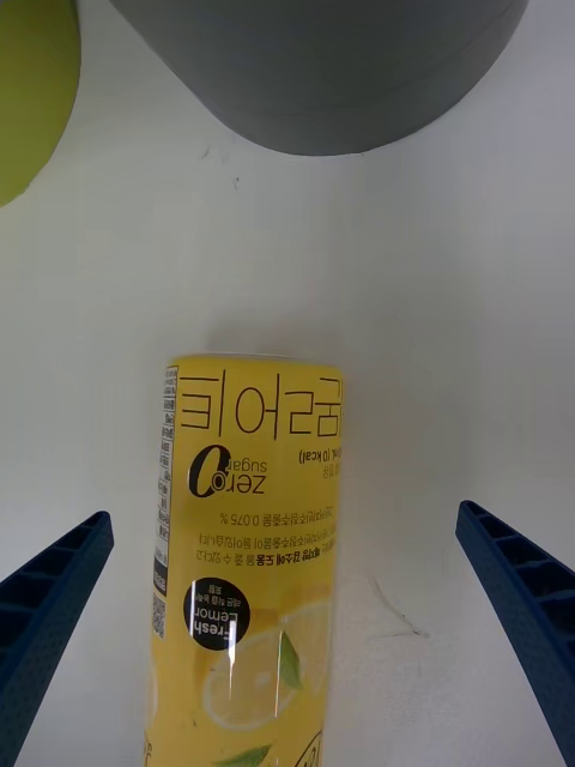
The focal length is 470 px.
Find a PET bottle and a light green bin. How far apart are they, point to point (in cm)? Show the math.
PET bottle: pixel (246, 563), depth ~ 14.0 cm
Light green bin: pixel (30, 90), depth ~ 20.9 cm
Gap across the image ~ 21.2 cm
Depth gap = 20.9 - 14.0 = 6.9 cm
Distance = sqrt(gap across the image**2 + depth gap**2) = sqrt(21.2**2 + 6.9**2) = 22.3 cm
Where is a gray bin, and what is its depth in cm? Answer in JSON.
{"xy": [319, 66], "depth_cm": 13.9}
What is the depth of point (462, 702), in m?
0.181
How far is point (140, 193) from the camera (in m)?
0.225
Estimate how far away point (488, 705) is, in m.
0.179
